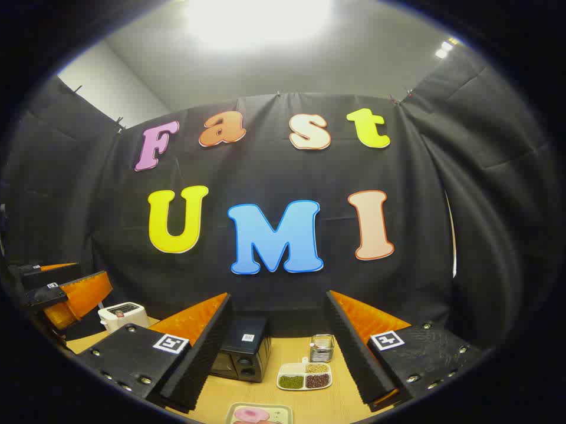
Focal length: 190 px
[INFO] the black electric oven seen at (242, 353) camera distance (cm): 32
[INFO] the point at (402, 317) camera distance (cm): 56
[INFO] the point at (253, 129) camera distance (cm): 78
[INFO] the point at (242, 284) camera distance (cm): 65
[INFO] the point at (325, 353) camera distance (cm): 42
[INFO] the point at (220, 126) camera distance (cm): 79
